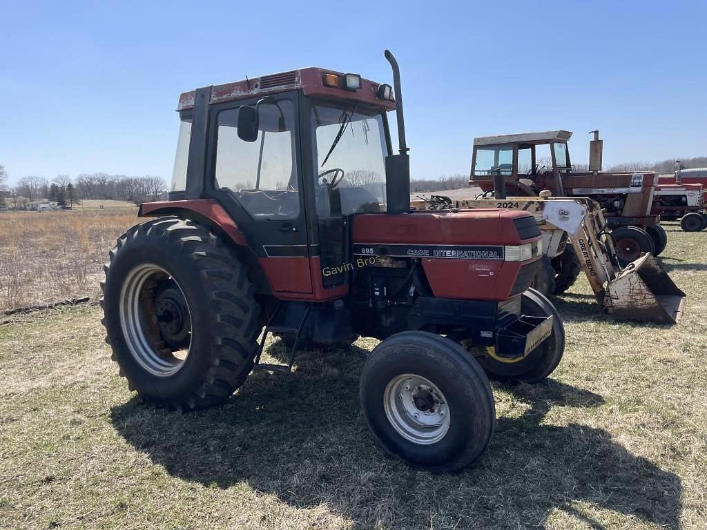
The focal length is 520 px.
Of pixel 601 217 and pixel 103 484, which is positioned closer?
pixel 103 484

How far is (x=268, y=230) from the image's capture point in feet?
12.4

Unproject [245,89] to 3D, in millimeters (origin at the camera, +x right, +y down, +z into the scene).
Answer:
(-783, -1274, 3781)

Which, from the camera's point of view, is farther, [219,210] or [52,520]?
[219,210]

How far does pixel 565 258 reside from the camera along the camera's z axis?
7566 millimetres

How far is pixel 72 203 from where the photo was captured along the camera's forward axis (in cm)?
6153

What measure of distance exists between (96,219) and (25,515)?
27.9 m

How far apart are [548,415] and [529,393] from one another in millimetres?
369

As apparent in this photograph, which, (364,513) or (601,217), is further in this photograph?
(601,217)

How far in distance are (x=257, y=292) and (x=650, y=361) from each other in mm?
3678

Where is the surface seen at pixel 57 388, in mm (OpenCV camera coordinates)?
(-2539, 1058, 4477)

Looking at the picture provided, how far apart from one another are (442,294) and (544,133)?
7.41 metres

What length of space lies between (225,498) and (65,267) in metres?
9.50

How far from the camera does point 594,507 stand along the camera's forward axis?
2730mm

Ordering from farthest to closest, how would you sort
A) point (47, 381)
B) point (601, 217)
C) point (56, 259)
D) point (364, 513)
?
point (56, 259) > point (601, 217) > point (47, 381) > point (364, 513)

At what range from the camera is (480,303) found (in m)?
3.48

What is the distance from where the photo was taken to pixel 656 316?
6.04 m

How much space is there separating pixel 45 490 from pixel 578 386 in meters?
3.93

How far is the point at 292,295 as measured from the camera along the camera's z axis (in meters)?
3.85

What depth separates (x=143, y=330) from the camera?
4.29 metres

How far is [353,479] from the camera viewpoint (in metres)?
3.05

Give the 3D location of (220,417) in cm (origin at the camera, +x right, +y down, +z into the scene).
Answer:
(-99, 113, 388)

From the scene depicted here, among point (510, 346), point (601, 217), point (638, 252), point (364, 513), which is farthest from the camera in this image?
point (638, 252)
